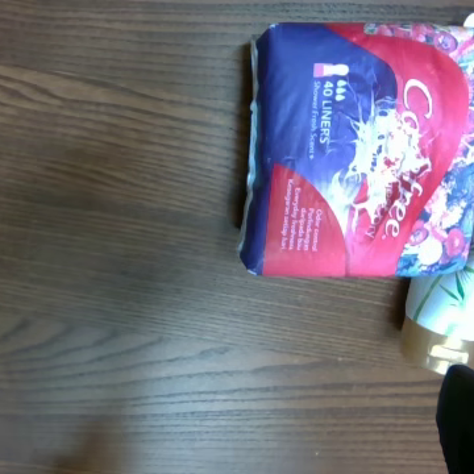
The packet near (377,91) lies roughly 0.176 meters from the fingertips.
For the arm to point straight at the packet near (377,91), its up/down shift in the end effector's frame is 0.045 meters up.
